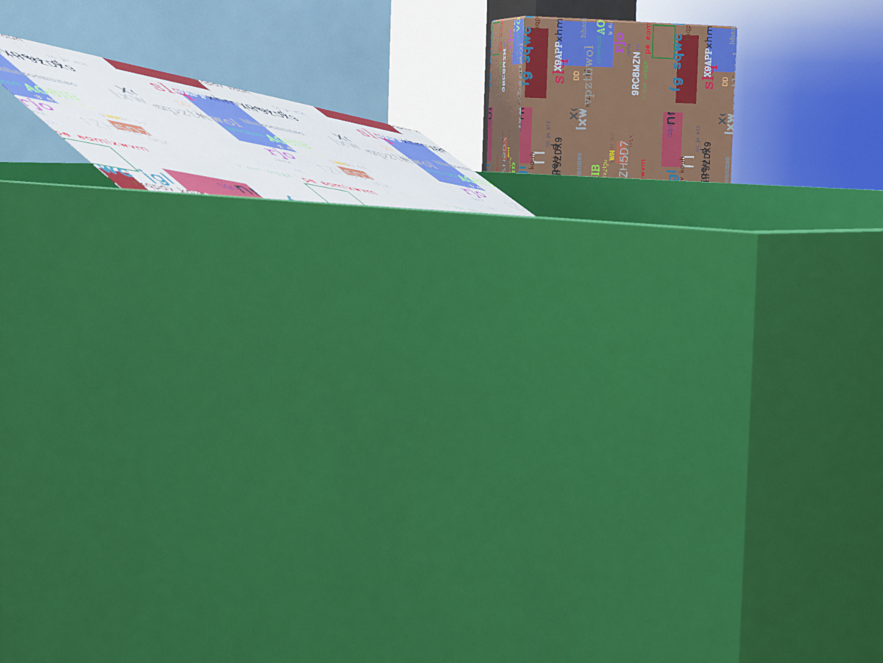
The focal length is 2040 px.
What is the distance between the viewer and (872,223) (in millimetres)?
634

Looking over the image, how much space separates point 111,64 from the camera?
0.60 metres

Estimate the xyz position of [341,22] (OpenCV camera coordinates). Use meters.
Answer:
(-0.056, -0.173, 1.142)

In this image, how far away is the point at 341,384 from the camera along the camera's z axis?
37.1cm

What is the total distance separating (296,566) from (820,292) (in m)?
0.12

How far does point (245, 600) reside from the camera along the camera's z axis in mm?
394

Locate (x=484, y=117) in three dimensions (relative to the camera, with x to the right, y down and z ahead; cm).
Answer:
(5.5, -27.3, 260.9)

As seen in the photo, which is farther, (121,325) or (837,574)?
(121,325)

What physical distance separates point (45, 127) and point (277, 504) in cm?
67.2

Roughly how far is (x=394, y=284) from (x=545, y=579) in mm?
60

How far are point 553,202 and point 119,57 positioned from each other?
0.39 m

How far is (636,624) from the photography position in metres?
0.32

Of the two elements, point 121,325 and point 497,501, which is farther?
point 121,325

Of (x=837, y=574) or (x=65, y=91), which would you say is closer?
(x=837, y=574)

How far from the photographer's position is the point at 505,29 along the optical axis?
2.831 ft

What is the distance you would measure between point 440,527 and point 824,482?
0.230 ft

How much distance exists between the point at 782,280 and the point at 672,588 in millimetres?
51

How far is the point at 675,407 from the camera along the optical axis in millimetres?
315

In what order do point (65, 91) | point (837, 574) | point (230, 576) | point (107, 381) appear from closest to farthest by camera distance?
1. point (837, 574)
2. point (230, 576)
3. point (107, 381)
4. point (65, 91)

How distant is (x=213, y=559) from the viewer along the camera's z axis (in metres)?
0.40

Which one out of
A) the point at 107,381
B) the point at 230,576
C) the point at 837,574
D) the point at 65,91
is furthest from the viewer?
the point at 65,91

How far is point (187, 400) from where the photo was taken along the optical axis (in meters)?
0.41

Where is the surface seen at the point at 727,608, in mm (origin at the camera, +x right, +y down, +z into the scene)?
(43, 42, 310)
